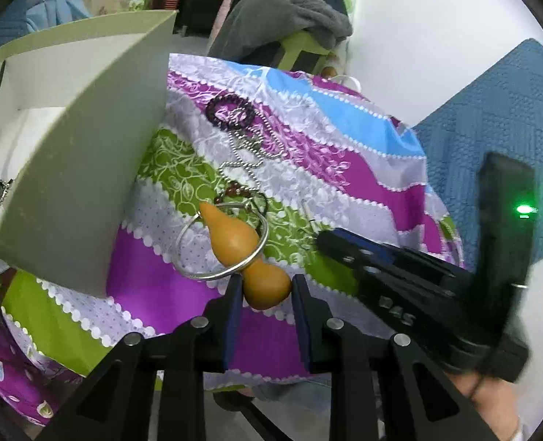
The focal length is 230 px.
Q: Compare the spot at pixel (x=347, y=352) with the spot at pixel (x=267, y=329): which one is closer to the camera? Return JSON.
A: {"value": "spot at pixel (x=347, y=352)"}
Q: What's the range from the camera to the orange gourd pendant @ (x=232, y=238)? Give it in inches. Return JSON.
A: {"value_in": 5.0}
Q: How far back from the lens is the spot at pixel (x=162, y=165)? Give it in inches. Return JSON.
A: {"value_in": 6.1}
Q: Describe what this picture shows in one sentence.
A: A black gripper reaches for an orange gourd-shaped pendant with a metal ring and chain, lying on a colourful patterned quilt beside a pale green box.
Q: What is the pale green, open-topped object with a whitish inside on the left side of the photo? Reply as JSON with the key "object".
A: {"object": "box"}
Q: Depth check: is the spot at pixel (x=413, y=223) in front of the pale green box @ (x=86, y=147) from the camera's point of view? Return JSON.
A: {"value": false}
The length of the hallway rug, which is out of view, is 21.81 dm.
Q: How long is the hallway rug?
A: The hallway rug is 21.81 dm long.
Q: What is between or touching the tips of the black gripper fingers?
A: An orange gourd-shaped pendant
